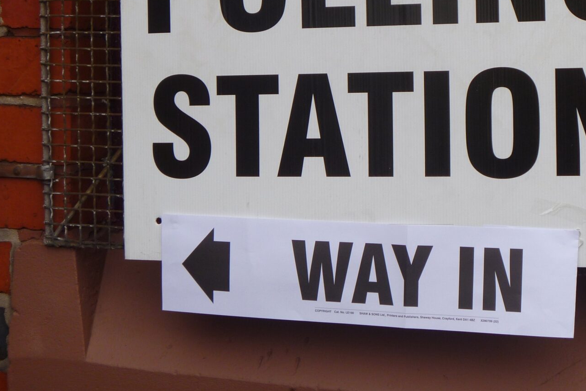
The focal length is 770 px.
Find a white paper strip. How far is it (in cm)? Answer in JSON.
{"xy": [372, 273], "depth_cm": 80.6}
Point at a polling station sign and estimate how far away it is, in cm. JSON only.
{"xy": [402, 40], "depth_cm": 80.5}
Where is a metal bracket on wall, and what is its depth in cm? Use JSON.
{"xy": [7, 170], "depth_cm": 90.3}
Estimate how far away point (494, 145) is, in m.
0.791
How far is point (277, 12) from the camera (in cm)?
82.3
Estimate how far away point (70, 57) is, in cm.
89.4
